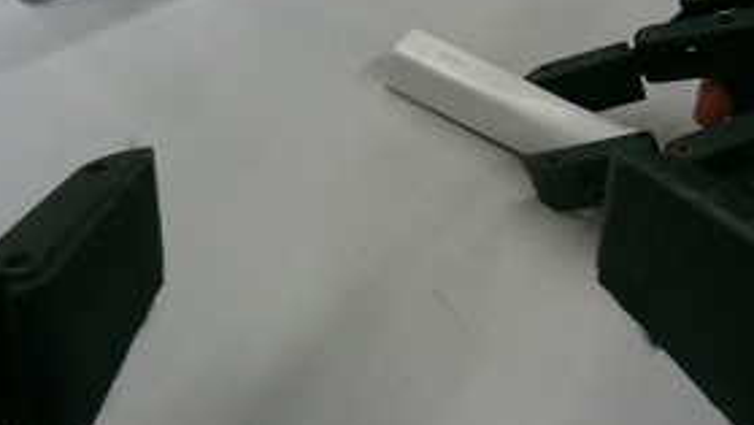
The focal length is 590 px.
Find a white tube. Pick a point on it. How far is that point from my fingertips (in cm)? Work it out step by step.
Where the fingertips would meet: pixel (385, 177), depth ≈ 11.4 cm
White tube: pixel (441, 77), depth ≈ 21.7 cm
Ahead = object depth - fingertip depth = 21.7 - 11.4 = 10.3 cm
Right of the fingertips ≈ 3.0 cm
Down from the fingertips ≈ -3.0 cm
Straight-line distance = sqrt(ahead^2 + right^2 + down^2) = sqrt(10.3^2 + 3.0^2 + (-3.0)^2) = 11.1 cm
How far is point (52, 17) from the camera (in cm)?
23.3
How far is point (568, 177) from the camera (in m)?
0.19
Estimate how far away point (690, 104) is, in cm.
26.2
